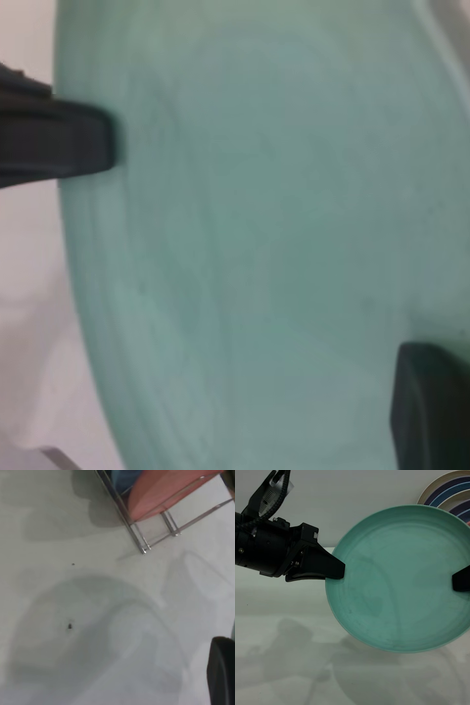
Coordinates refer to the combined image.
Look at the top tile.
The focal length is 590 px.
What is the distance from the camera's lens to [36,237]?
57.8cm

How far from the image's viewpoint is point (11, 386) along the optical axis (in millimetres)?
535

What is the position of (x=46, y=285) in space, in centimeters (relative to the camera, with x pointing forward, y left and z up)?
(54.5, 17.3, -4.7)

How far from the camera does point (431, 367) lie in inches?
4.43

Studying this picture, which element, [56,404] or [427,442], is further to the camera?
[56,404]

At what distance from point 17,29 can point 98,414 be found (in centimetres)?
43.7

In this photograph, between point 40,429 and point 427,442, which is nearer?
point 427,442

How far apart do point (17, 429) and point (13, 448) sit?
0.051 ft

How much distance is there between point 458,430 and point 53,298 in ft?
1.581

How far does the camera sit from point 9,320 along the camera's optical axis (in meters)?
0.567

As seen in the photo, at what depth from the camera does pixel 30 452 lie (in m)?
0.491

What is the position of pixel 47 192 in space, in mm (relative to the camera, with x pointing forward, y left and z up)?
(587, 186, 42)

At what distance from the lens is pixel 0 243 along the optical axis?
0.619 metres

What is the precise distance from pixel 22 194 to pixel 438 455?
1.937 feet

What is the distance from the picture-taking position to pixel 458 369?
115 millimetres

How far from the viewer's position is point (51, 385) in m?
0.500
